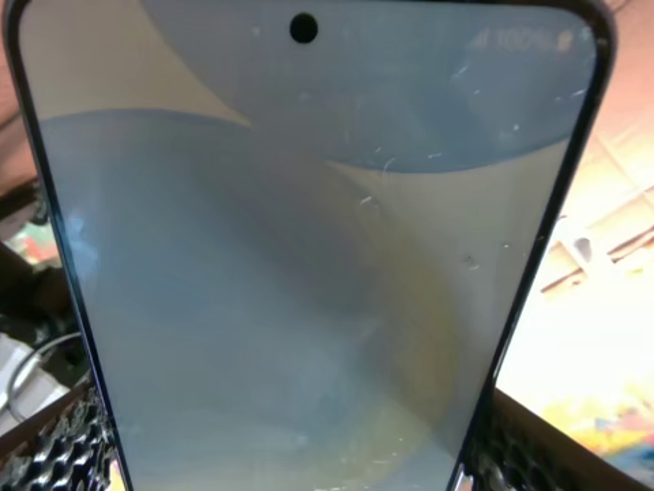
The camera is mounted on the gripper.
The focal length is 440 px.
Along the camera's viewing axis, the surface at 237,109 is 2 inches out.
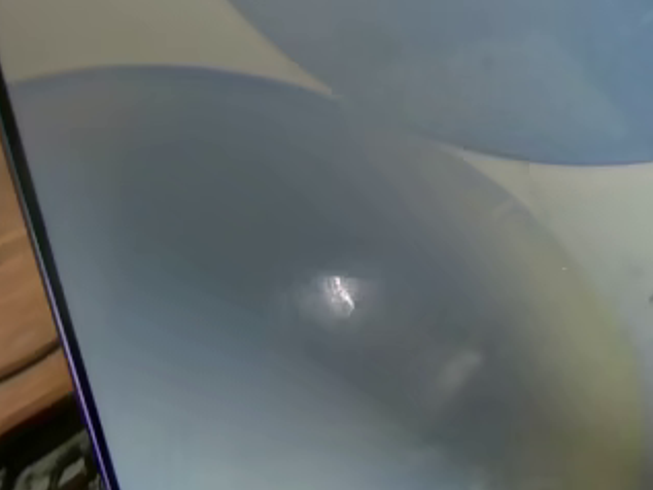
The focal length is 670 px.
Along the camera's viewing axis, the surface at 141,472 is 3 inches out.
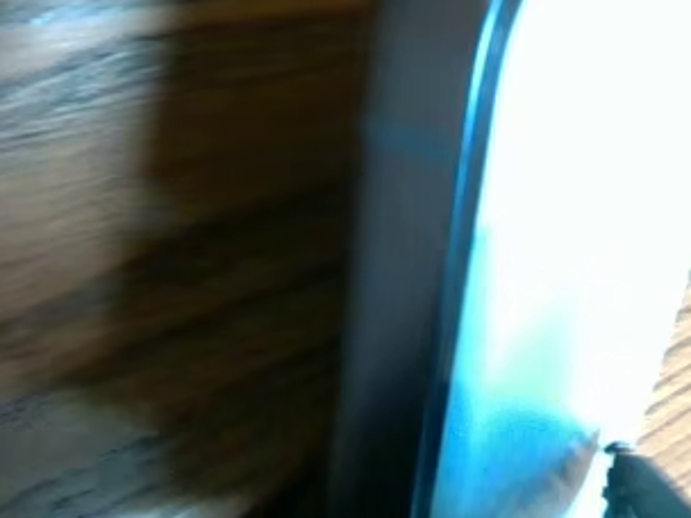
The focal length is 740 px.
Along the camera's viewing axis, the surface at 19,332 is 3 inches out.
